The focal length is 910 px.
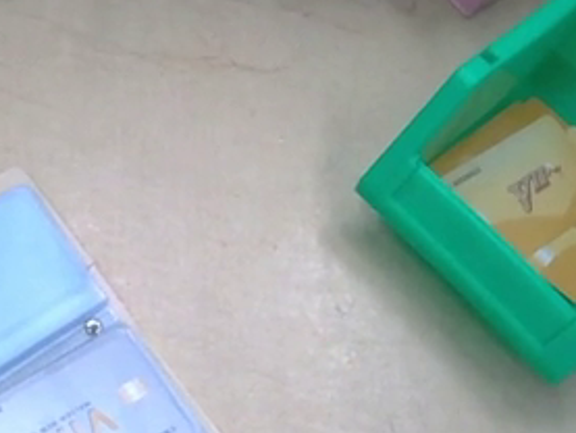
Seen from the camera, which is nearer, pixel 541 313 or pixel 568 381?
pixel 541 313

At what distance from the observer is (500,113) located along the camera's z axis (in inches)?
18.70

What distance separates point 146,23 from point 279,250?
0.447 feet

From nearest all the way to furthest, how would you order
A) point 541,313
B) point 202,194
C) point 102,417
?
point 102,417
point 541,313
point 202,194

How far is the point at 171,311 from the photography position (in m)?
0.386

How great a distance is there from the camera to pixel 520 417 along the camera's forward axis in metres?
0.407

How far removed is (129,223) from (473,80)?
0.158 meters

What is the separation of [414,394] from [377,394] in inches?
0.68

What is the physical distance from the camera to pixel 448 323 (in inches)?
16.51

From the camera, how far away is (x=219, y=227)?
0.411 m

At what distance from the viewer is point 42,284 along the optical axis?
0.366 meters

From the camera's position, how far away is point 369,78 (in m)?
0.473

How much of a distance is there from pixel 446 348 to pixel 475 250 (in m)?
0.050

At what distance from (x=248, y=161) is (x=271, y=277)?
6.0cm

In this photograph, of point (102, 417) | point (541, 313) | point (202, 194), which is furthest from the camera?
point (202, 194)

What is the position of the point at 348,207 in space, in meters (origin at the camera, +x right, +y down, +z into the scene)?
(0.027, -0.004, 0.434)

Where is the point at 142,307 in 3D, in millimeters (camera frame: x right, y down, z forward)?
(-63, 39, 384)

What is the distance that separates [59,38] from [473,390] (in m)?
0.255

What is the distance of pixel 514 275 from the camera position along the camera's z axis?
388 millimetres

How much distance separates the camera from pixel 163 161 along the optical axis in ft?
1.376

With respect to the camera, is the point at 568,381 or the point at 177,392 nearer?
the point at 177,392

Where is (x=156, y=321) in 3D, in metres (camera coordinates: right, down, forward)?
(-0.057, 0.045, 0.383)
